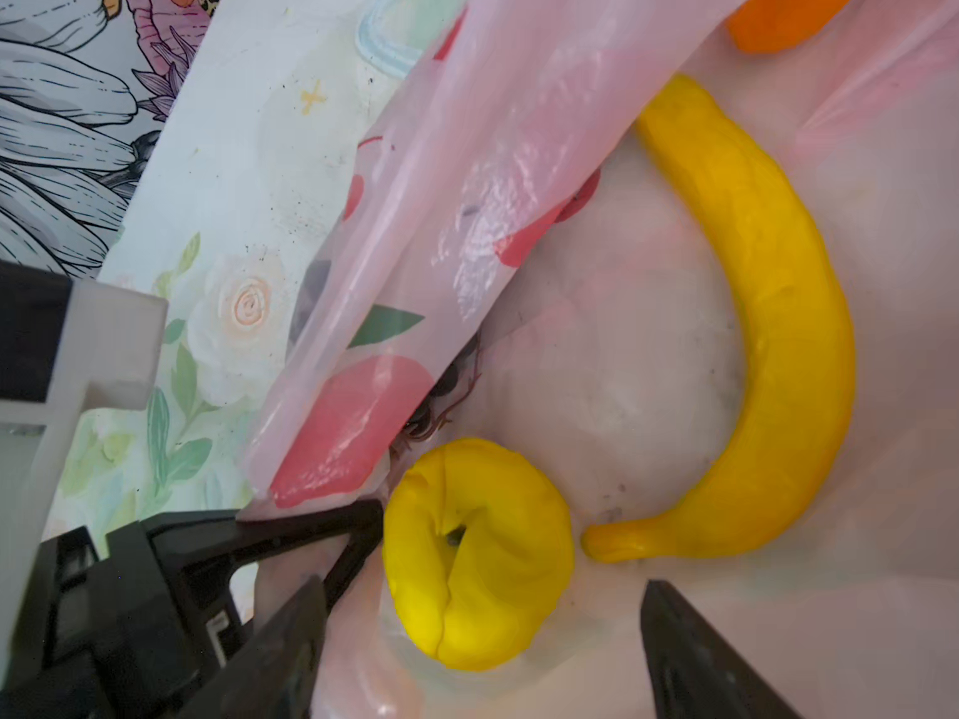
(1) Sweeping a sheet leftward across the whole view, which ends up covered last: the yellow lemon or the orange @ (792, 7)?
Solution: the yellow lemon
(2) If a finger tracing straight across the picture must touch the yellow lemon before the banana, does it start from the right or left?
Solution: left
